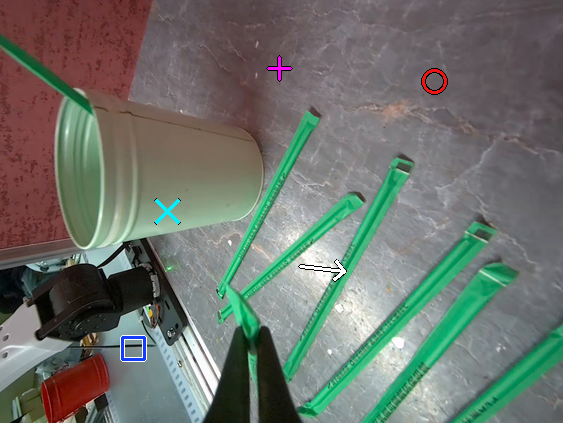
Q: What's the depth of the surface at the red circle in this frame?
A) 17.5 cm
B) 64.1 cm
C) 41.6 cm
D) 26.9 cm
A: A)
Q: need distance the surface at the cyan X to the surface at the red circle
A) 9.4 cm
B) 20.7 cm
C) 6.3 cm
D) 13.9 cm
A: B)
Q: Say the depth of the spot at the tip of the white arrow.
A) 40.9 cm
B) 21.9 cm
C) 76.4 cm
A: B)
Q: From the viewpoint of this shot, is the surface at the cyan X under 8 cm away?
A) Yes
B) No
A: B)
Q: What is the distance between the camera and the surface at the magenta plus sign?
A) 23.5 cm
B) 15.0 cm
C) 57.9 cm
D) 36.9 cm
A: A)
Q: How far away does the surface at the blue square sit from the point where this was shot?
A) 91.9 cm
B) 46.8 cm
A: B)
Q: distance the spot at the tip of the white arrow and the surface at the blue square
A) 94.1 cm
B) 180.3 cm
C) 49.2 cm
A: C)
